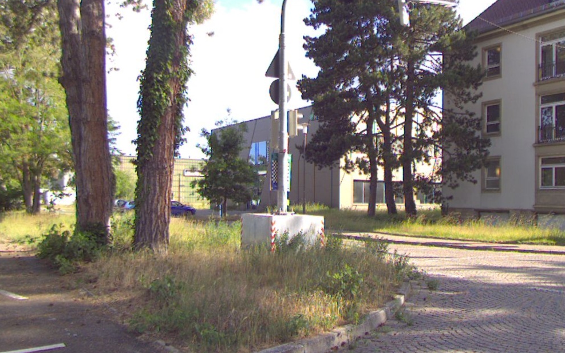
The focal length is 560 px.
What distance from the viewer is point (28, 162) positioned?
39.0m

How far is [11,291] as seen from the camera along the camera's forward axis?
7930 mm

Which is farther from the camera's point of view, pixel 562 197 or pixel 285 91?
pixel 562 197

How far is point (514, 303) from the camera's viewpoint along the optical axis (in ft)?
26.6

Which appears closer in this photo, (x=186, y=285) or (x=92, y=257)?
(x=186, y=285)

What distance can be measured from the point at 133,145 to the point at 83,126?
3.33 ft

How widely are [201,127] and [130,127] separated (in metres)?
29.7

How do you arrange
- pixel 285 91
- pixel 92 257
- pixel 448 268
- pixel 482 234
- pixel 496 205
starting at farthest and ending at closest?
pixel 496 205, pixel 482 234, pixel 285 91, pixel 448 268, pixel 92 257

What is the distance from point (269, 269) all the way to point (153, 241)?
298cm

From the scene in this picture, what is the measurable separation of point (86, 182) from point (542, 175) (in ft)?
101

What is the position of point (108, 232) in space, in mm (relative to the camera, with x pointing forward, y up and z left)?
(11440, -1091, 3529)

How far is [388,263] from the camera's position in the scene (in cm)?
1005

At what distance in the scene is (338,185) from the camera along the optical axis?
4987 centimetres

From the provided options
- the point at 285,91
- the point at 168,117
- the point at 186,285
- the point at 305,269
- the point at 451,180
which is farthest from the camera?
the point at 451,180

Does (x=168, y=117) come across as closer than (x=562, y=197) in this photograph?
Yes

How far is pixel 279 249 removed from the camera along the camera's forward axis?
425 inches

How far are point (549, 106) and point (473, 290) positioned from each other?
1072 inches

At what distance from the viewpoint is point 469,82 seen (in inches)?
1321

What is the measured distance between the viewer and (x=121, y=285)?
7947 millimetres

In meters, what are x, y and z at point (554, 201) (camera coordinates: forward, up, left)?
(32.03, -1.37, -15.54)

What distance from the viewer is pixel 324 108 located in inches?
1383

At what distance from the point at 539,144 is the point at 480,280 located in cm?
2563

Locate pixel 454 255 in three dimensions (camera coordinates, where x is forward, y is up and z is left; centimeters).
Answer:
(1452, -197, -446)
